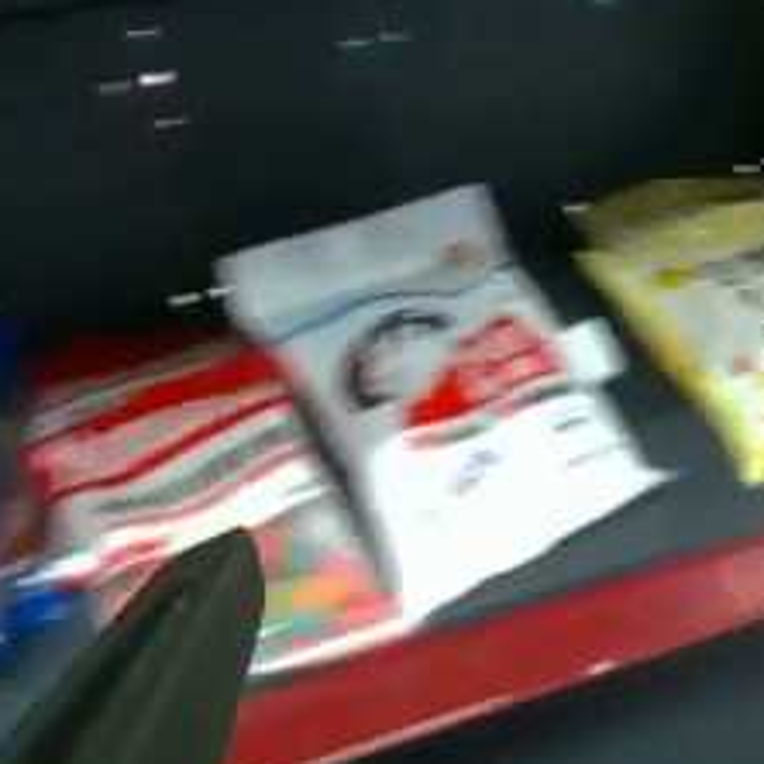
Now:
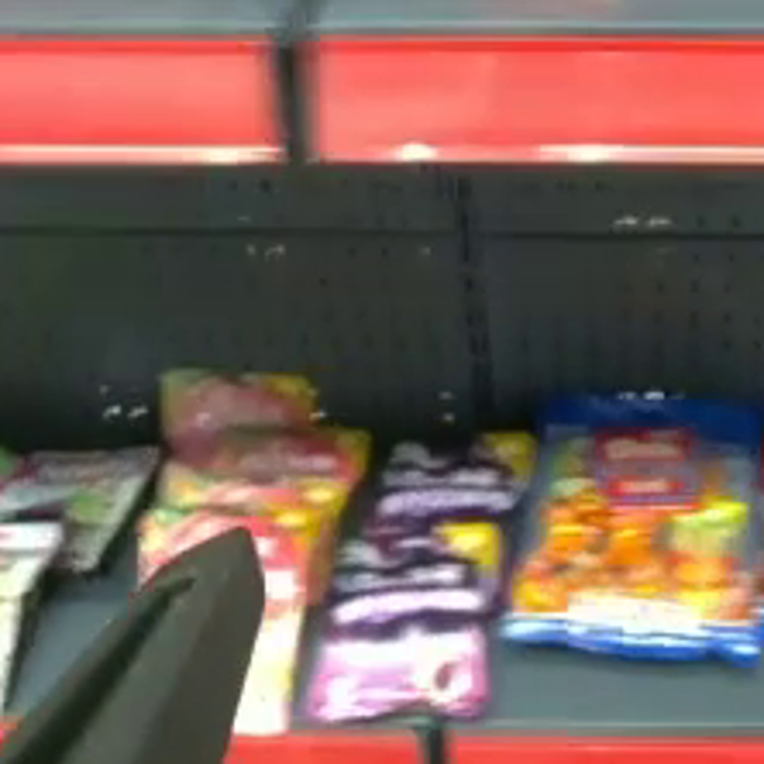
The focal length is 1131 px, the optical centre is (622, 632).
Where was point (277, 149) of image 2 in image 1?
out of view
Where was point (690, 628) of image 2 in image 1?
out of view
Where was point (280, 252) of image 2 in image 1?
out of view
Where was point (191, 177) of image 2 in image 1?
out of view
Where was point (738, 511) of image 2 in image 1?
out of view
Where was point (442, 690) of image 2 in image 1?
out of view
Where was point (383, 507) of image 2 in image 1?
out of view
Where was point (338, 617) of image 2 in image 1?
out of view
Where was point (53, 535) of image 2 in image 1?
out of view
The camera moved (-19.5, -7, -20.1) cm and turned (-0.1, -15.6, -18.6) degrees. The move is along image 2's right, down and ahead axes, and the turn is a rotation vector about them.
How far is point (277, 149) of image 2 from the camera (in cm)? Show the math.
Match in image 1: out of view, so can't triangulate
Depth ≈ 40.0 cm
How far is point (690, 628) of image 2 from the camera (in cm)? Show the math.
Match in image 1: out of view, so can't triangulate
Depth ≈ 70.6 cm
